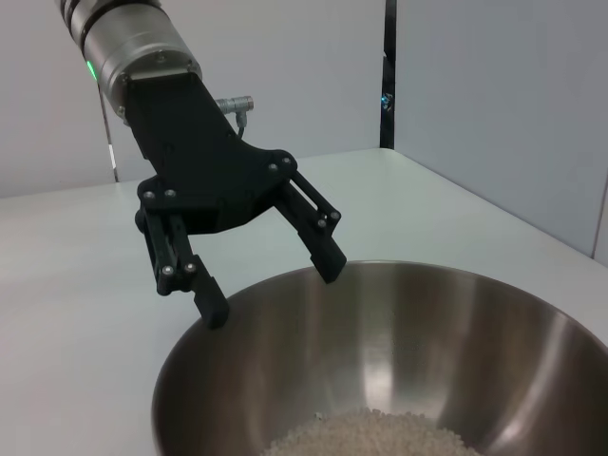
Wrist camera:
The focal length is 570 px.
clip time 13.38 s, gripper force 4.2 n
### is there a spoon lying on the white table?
no, there's no spoon

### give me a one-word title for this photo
gripper

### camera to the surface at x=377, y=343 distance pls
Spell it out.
Fifteen inches.

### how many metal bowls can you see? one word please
one

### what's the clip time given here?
13.38 s

